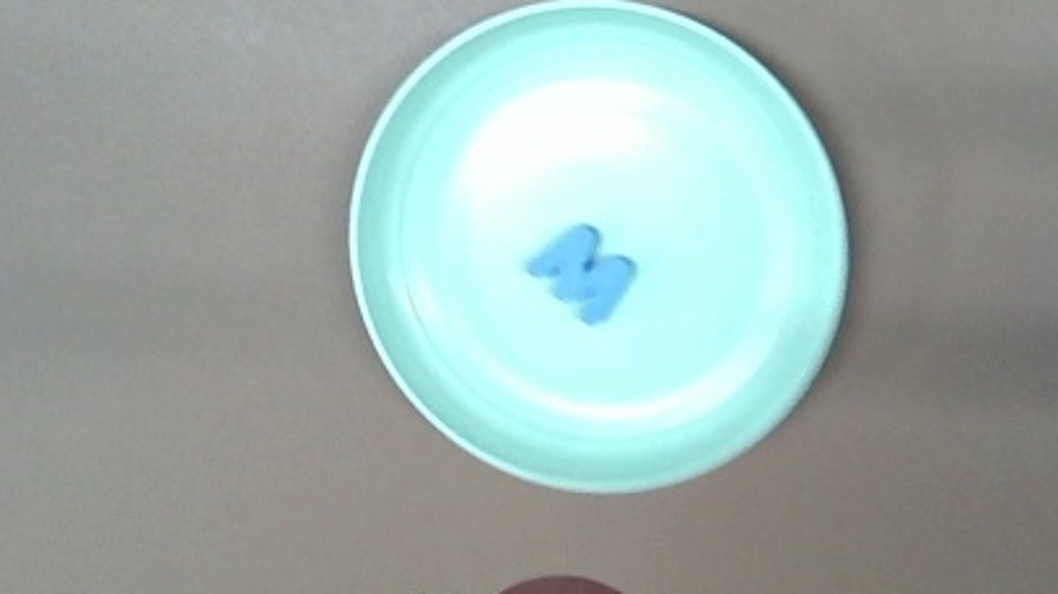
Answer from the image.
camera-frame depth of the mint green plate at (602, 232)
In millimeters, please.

Approx. 419 millimeters.

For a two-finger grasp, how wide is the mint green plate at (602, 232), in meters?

Approx. 0.200 meters.

